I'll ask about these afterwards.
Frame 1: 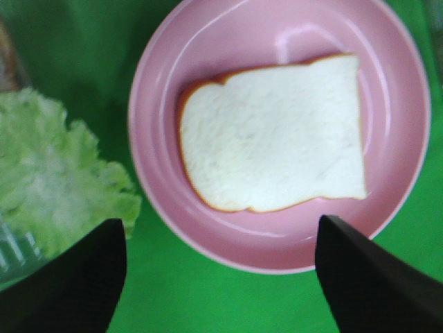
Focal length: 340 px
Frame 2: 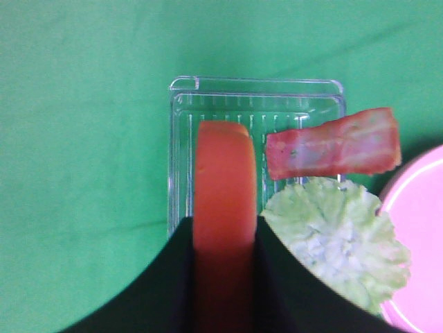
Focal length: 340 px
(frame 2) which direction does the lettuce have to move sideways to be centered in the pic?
Left
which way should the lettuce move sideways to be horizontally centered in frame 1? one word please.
Right
